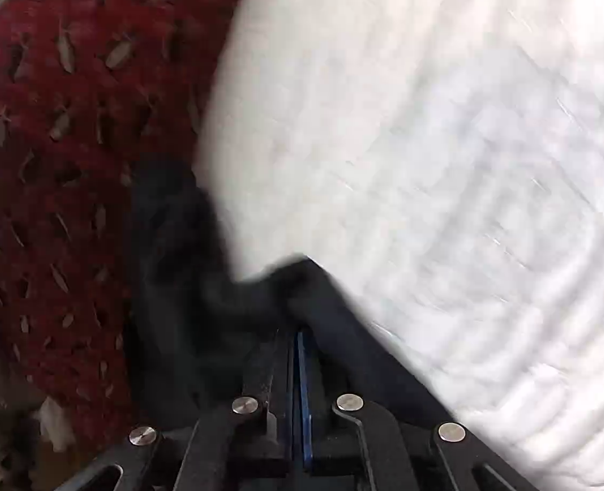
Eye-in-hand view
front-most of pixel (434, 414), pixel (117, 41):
Pixel (434, 414)
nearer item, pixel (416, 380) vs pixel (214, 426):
Pixel (214, 426)
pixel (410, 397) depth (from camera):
8.8 centimetres
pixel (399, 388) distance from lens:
9.2 centimetres
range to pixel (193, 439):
6.3 centimetres
